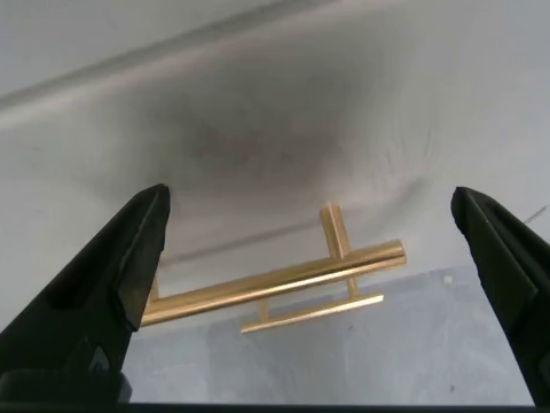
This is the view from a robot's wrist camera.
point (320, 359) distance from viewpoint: 55.2 cm.
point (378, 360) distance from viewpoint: 52.9 cm.
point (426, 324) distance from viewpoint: 52.4 cm.
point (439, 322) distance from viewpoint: 52.0 cm.
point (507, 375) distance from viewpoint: 48.0 cm.
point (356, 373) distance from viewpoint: 53.3 cm.
